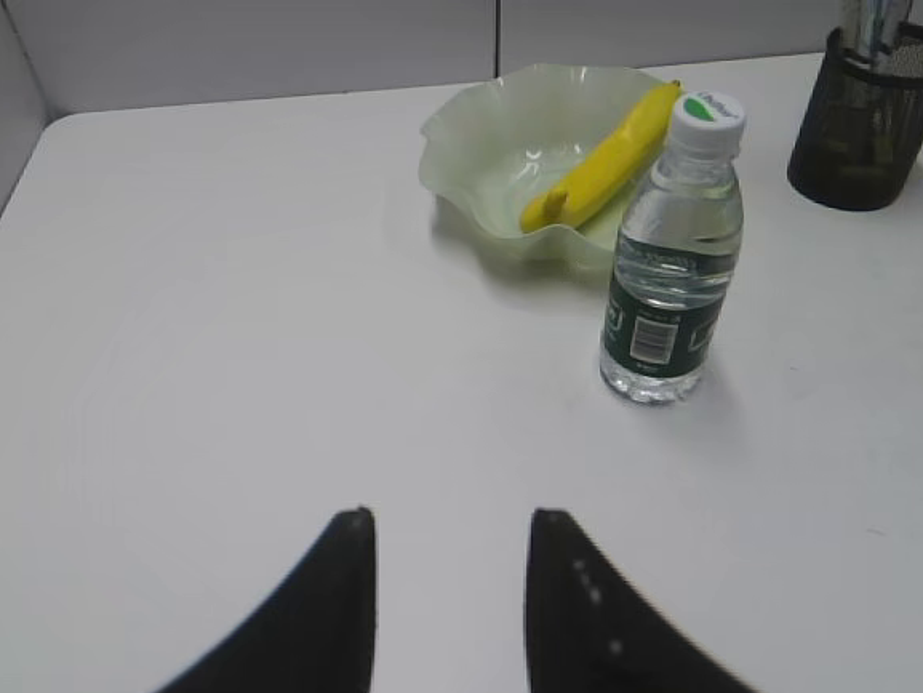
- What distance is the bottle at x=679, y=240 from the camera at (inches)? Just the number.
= 14.4
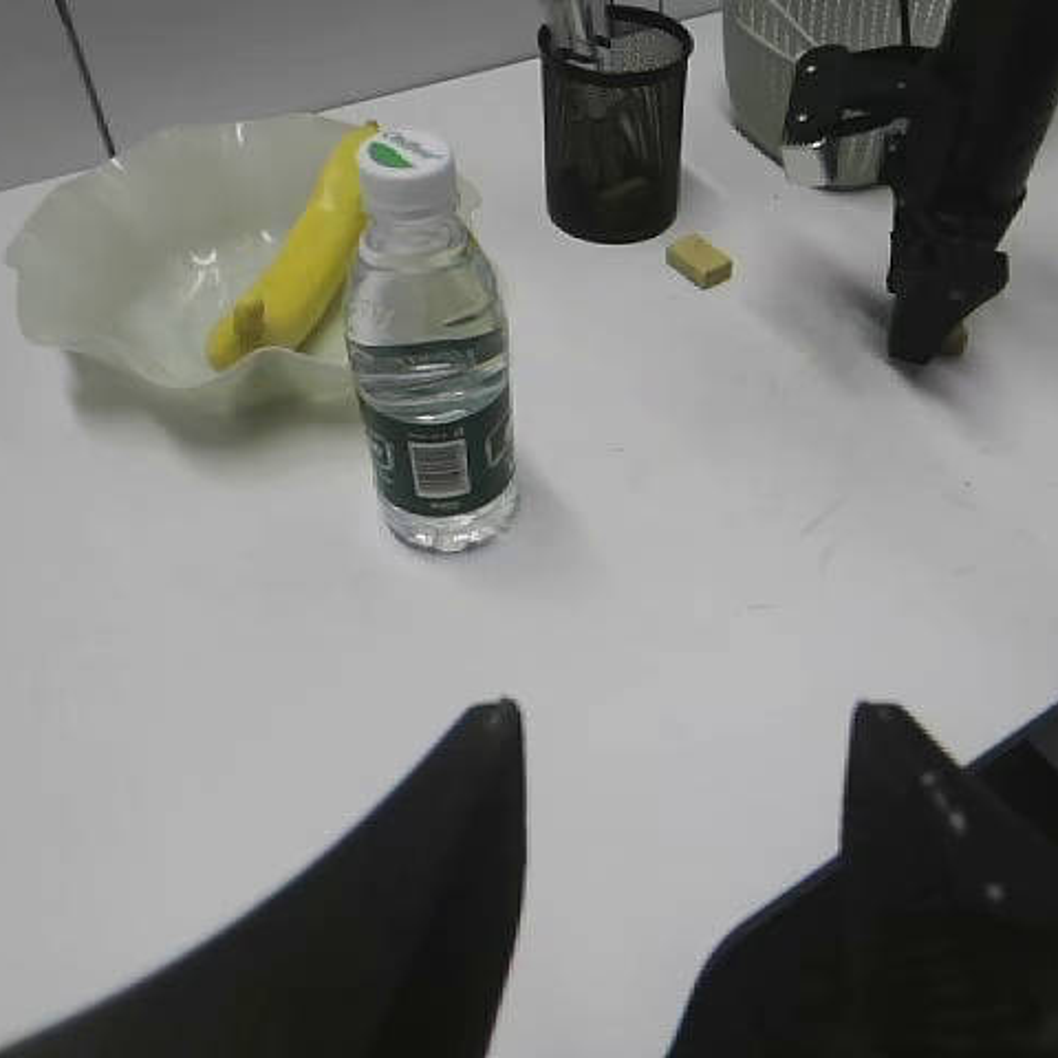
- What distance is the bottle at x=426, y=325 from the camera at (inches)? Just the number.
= 14.7
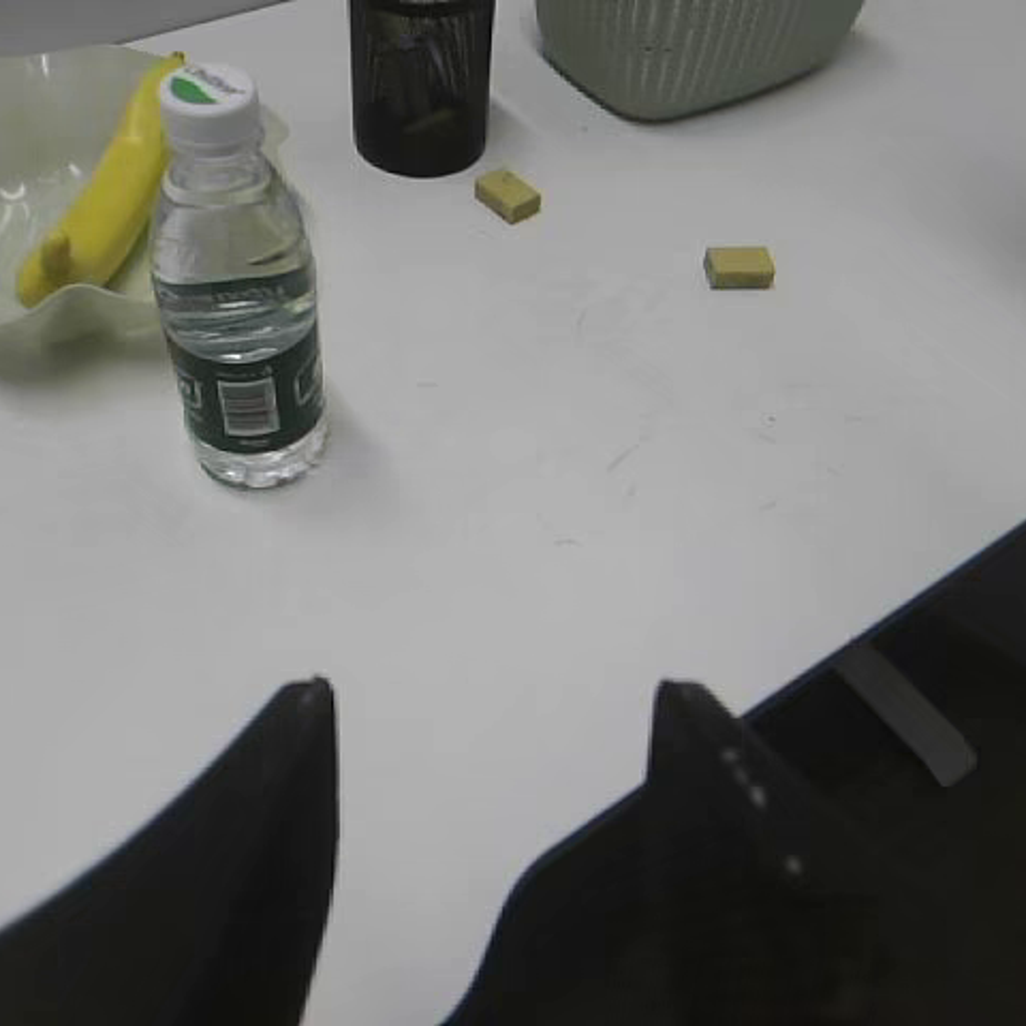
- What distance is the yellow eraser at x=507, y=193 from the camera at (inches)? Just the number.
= 22.5
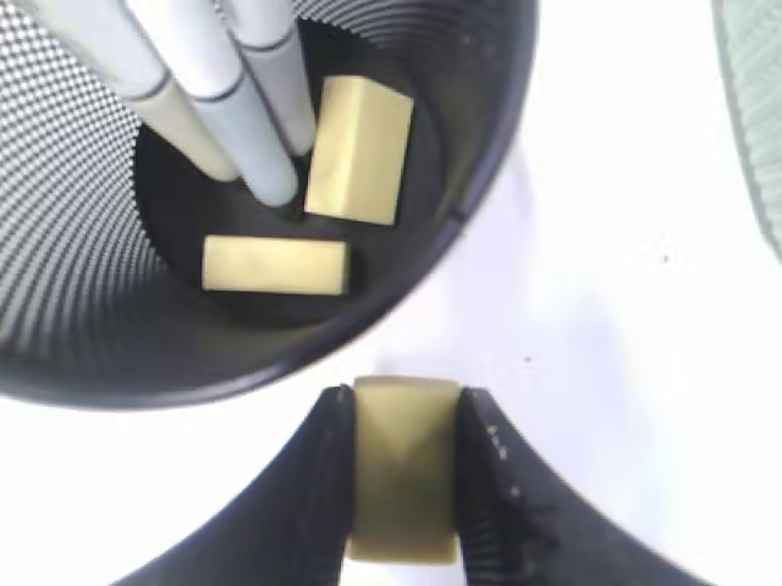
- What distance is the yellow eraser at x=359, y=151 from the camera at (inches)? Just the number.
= 5.4
